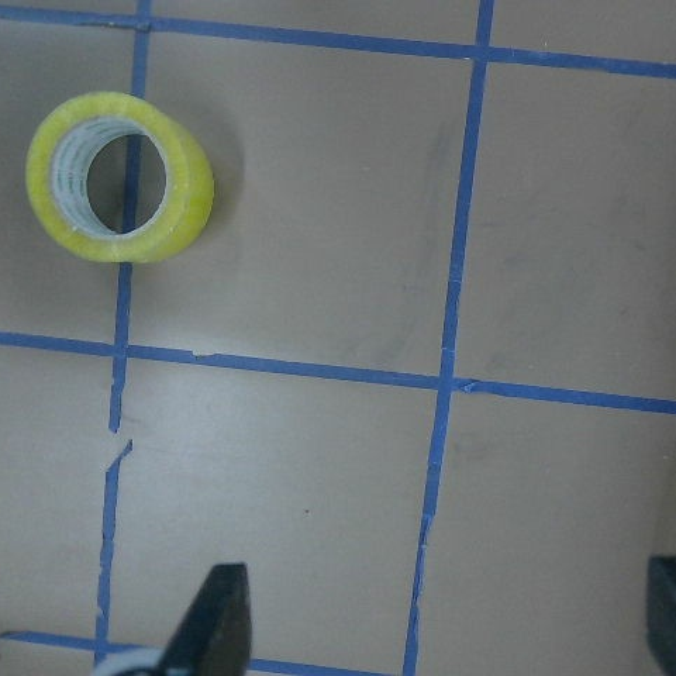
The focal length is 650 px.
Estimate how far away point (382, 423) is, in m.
0.49
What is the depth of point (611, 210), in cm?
46.7
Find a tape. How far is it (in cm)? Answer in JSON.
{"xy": [75, 133], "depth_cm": 42.9}
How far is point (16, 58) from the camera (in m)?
0.47
